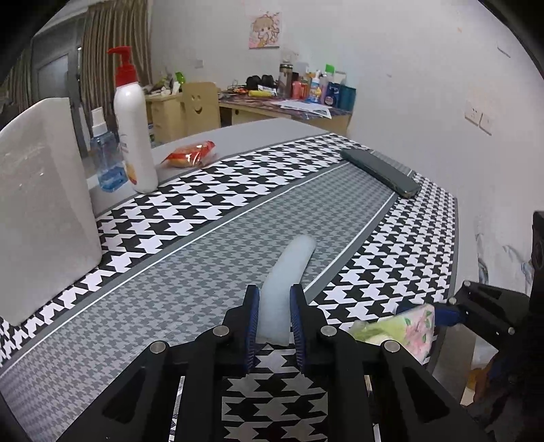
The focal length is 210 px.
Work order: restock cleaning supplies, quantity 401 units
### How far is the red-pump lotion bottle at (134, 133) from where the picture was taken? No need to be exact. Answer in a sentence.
The red-pump lotion bottle at (134, 133) is at a depth of 0.18 meters.

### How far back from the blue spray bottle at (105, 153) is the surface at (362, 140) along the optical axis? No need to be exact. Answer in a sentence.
Behind the blue spray bottle at (105, 153), at a greater camera distance, sits the surface at (362, 140), by 0.83 meters.

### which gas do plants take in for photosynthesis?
Carbon dioxide

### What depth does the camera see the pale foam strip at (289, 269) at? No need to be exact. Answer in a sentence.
In this image, the depth of the pale foam strip at (289, 269) is roughly 0.17 meters.

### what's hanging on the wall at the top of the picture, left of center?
It's a small picture or poster.

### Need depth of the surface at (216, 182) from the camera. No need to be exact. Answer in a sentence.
The surface at (216, 182) lies at roughly 0.26 meters from the camera.

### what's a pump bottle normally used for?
It's used to dispense a liquid such as soap or lotion by pressing the top.

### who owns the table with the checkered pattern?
I can't tell who owns the table from a photo.

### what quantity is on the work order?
401 units

